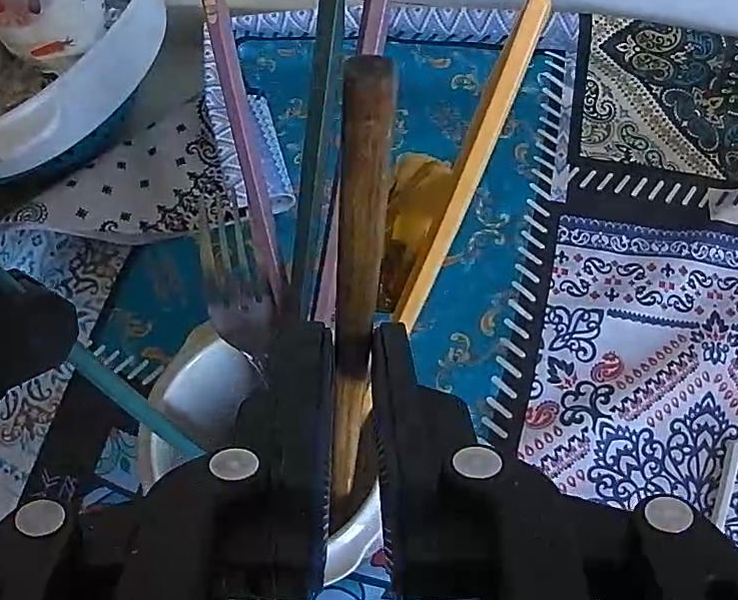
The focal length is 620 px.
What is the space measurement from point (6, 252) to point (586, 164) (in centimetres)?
34.8

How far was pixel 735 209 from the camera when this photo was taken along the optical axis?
0.980ft

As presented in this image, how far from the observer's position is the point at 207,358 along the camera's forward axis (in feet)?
0.70

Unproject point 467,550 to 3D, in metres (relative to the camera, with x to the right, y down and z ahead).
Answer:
(0.013, 0.033, 0.076)

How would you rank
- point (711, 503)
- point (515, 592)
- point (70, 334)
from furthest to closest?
1. point (711, 503)
2. point (70, 334)
3. point (515, 592)

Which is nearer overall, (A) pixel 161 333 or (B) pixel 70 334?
(B) pixel 70 334

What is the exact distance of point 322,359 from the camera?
0.11 meters

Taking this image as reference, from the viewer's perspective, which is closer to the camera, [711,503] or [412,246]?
[412,246]

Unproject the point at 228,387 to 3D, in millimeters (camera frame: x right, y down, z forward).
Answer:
(-51, 33, 222)

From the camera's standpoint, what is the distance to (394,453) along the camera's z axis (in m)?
0.09

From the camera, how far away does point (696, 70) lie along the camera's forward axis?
30.0 cm

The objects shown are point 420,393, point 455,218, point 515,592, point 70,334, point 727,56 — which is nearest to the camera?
point 515,592

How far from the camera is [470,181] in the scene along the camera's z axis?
149mm

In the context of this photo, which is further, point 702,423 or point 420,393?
point 702,423

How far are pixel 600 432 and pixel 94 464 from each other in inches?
9.85

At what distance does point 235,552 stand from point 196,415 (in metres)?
0.15

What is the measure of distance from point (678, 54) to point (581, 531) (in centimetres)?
30.8

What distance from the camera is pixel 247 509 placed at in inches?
3.08

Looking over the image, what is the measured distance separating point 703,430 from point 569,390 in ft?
0.23

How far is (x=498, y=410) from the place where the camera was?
28.4 centimetres

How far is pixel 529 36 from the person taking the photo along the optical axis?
0.414ft

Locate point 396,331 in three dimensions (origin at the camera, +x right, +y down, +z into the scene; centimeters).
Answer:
(0.5, 0.6, 11.8)
